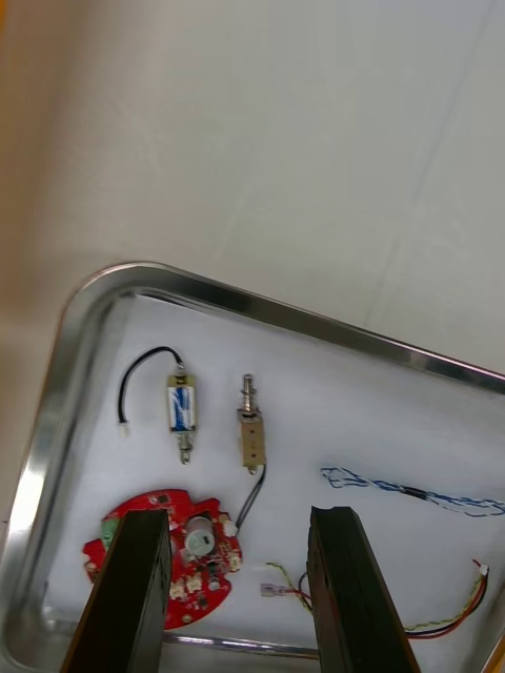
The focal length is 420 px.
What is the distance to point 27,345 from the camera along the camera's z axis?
0.220m

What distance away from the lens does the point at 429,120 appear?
226 millimetres

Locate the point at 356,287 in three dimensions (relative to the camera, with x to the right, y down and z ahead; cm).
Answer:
(6.7, -2.3, 24.3)

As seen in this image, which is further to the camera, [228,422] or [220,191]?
[228,422]

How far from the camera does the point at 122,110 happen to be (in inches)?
7.88

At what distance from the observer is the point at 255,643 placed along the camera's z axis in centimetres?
29.1

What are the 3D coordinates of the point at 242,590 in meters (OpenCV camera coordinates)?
(0.000, 0.180, 0.278)

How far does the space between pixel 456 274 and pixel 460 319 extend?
29 millimetres

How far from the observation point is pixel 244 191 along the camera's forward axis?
219 millimetres

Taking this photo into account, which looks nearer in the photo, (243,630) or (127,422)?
(127,422)

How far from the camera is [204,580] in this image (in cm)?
25.5

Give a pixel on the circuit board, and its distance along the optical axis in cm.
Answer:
(199, 549), 23.6 cm

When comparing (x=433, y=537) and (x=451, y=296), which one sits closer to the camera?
(x=451, y=296)

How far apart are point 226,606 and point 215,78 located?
0.324 metres

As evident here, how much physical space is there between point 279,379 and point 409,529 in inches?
6.03

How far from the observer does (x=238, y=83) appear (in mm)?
205

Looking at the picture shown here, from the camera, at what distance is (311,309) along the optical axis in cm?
24.1

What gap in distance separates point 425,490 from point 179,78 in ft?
0.960
